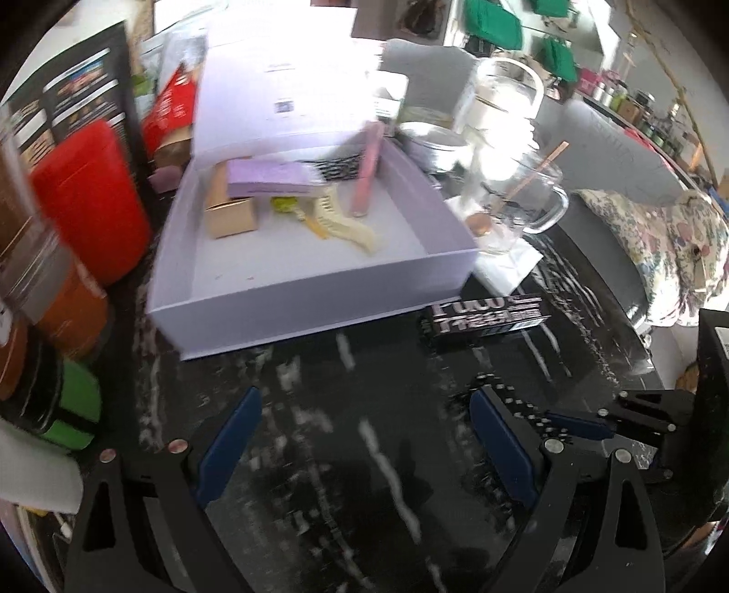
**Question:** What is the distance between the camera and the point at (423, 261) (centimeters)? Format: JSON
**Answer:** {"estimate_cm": 17}

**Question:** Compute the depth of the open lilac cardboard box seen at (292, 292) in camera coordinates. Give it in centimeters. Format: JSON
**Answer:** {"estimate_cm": 15}

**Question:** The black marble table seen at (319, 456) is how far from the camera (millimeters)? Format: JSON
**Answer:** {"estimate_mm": 149}

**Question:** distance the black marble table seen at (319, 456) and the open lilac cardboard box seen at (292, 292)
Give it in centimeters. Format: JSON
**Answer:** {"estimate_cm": 10}

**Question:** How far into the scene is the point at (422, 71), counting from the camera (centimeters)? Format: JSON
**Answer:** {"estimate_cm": 55}

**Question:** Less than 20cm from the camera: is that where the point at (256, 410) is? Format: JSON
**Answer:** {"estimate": true}

